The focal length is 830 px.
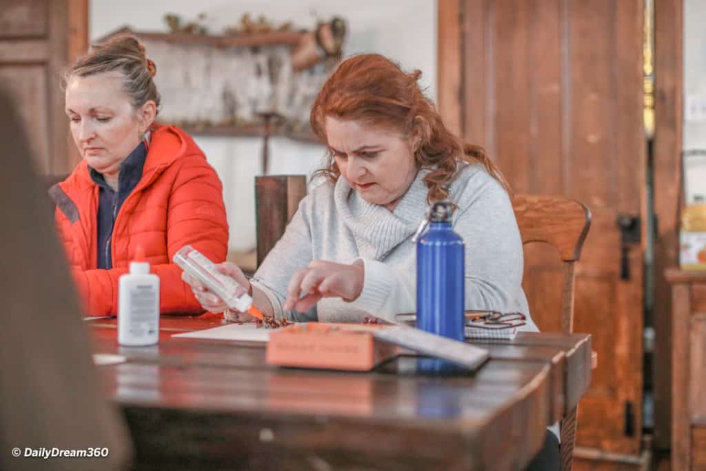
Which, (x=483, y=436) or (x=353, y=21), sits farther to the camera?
(x=353, y=21)

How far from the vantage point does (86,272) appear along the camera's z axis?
72.7 inches

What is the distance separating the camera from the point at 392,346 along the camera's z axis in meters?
1.15

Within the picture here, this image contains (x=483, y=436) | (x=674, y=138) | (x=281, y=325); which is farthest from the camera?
(x=674, y=138)

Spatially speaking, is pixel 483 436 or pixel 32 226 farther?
pixel 483 436

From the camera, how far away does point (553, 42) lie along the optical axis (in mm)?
3488

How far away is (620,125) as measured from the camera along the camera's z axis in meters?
3.39

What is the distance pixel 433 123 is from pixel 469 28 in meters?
1.93

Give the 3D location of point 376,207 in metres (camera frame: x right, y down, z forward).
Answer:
(0.05, -0.06, 1.85)

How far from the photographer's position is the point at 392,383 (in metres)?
0.95

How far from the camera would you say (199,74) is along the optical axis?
13.7 feet

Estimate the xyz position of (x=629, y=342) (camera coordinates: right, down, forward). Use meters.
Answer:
(1.10, 0.43, 3.33)

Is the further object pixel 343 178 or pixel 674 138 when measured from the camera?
pixel 674 138

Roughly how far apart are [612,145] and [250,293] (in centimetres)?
219

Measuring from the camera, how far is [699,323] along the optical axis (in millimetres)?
2850

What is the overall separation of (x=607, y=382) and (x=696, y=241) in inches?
28.4

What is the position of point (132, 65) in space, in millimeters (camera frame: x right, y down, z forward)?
(-571, -438, 2154)

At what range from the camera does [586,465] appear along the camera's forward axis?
328 cm

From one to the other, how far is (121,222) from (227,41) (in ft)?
7.54

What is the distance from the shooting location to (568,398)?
45.9 inches

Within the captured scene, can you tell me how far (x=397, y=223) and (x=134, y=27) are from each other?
9.69 ft

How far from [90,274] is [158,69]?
2555 mm

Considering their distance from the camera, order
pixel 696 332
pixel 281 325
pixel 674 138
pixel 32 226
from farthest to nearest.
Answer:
pixel 674 138, pixel 696 332, pixel 281 325, pixel 32 226
